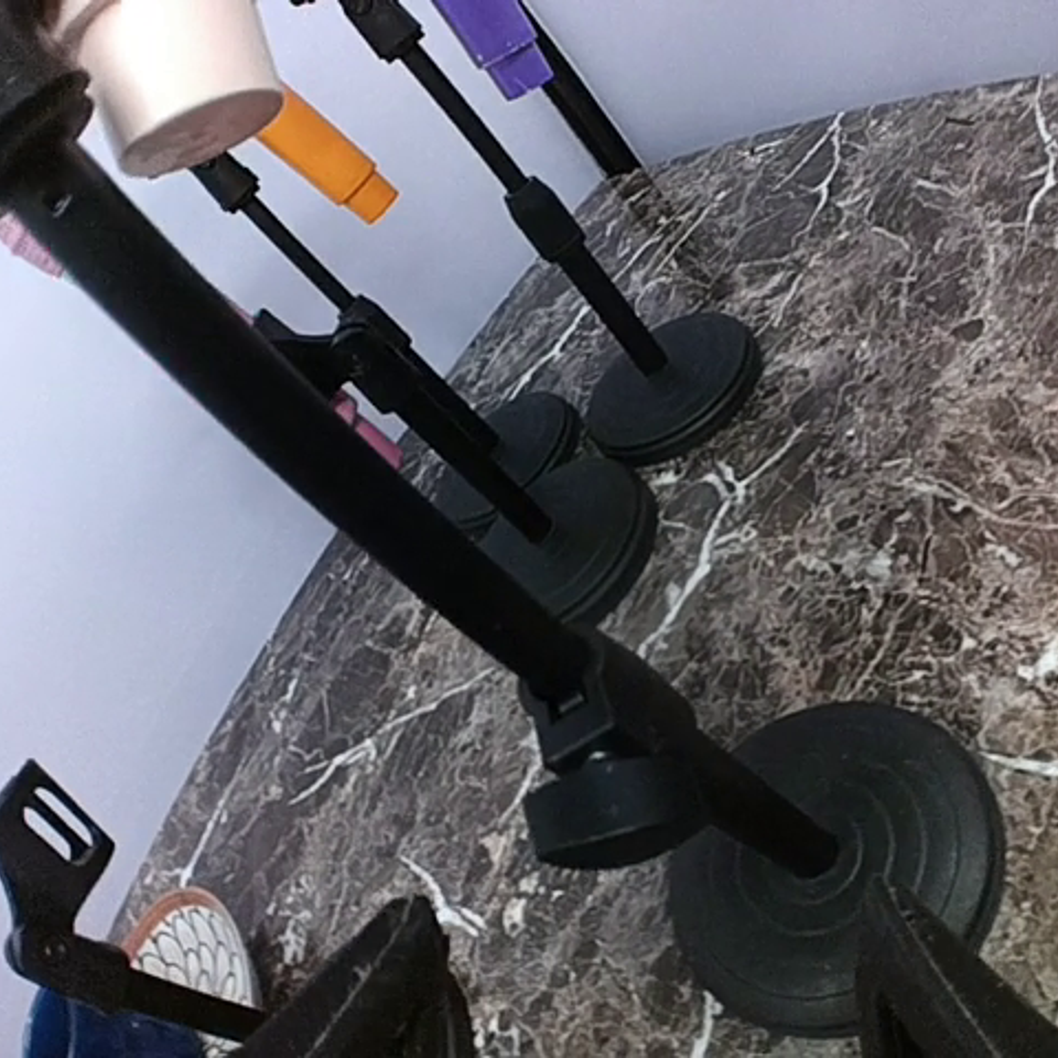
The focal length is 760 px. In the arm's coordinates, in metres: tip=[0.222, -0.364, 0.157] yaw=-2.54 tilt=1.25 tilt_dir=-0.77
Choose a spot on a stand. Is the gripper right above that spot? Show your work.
Stand: at (686, 375)
Spot straight below the gripper: (905, 1011)
Offset right in the picture ≈ -0.041 m
Offset up in the picture ≈ 0.315 m
Picture right, in the arm's axes = (cos(yaw), sin(yaw)) = (cos(-2.54), sin(-2.54)) = (-0.824, -0.566)
Picture up, in the arm's axes = (-sin(yaw), cos(yaw)) = (0.566, -0.824)
Move = offset right × picture right + offset up × picture up = -0.041 × (-0.824, -0.566) + 0.315 × (0.566, -0.824) = (0.212, -0.236) m
Goal = tip + move = (0.222, -0.364) + (0.212, -0.236) = (0.434, -0.600) m
Distance to move = √(0.212² + (-0.236)²) = 0.317 m
Lined up (within 0.02 m)? 0.317 ≥ 0.02, so no
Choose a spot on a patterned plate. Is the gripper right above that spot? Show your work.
Patterned plate: at (188, 942)
Spot straight below the gripper: (905, 1011)
Offset right in the picture ≈ -0.401 m
Offset up in the picture ≈ 0.047 m
Picture right, in the arm's axes = (cos(yaw), sin(yaw)) = (cos(-2.54), sin(-2.54)) = (-0.824, -0.566)
Picture up, in the arm's axes = (-sin(yaw), cos(yaw)) = (0.566, -0.824)
Move = offset right × picture right + offset up × picture up = -0.401 × (-0.824, -0.566) + 0.047 × (0.566, -0.824) = (0.357, 0.188) m
Goal = tip + move = (0.222, -0.364) + (0.357, 0.188) = (0.579, -0.176) m
Distance to move = √(0.357² + 0.188²) = 0.403 m
Lined up (within 0.02 m)? 0.403 ≥ 0.02, so no
